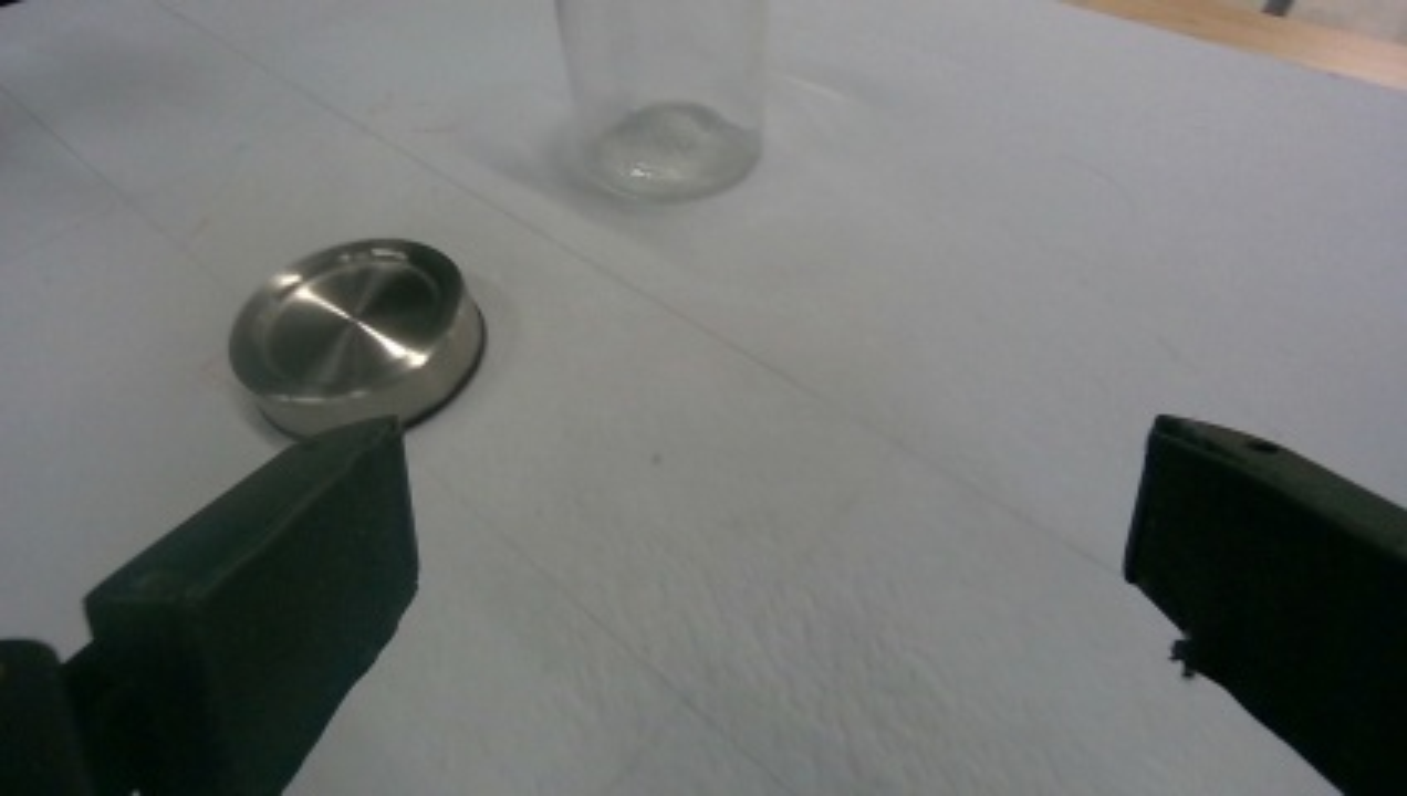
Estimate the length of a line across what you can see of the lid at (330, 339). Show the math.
Physical span ≈ 7.2 cm
Edge pixels: (232, 355), (478, 317)
Span in the image = √((478 − 232)² + (355 − 317)²) = 249 px
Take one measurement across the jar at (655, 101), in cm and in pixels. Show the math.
Physical span ≈ 7.5 cm
Edge pixels: (572, 101), (764, 101)
Span in the image = 764 − 572 = 192 px
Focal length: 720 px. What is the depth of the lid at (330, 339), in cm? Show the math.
Depth = focal length × physical span ÷ span in the image = 720 × 7.2 ÷ 249 = 20.8 cm
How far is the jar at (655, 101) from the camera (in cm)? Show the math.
Depth = focal length × physical span ÷ span in the image = 720 × 7.5 ÷ 192 = 28.1 cm
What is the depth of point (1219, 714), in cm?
16.0
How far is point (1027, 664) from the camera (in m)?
0.17
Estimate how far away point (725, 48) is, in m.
0.26
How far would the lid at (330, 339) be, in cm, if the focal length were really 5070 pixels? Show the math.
Depth = focal length × physical span ÷ span in the image = 5070 × 7.2 ÷ 249 = 146.6 cm
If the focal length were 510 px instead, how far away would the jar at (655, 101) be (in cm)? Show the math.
Depth = focal length × physical span ÷ span in the image = 510 × 7.5 ÷ 192 = 19.9 cm
